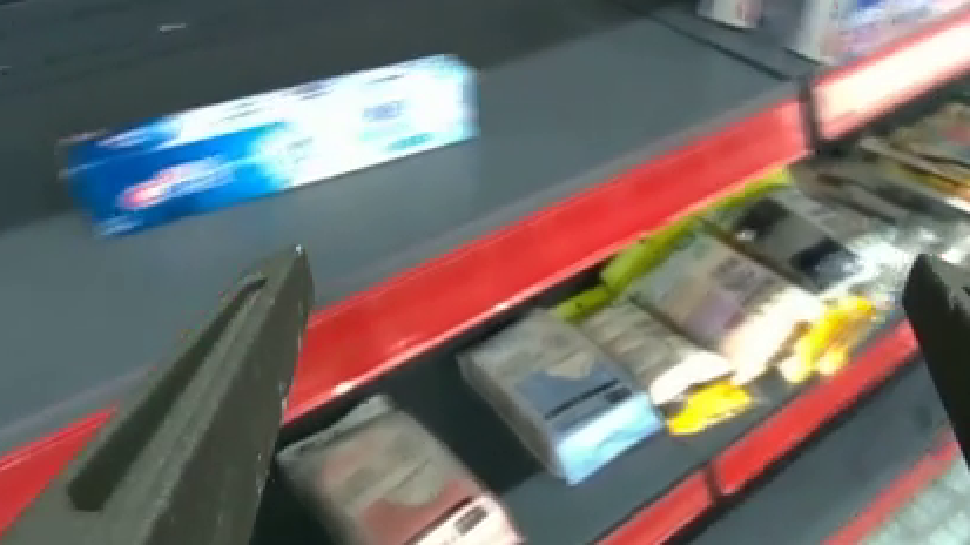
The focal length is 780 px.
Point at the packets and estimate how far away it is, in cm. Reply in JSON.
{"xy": [581, 386], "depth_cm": 82.0}
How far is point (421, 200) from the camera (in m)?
0.41
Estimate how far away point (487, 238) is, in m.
0.40
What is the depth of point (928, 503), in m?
1.37
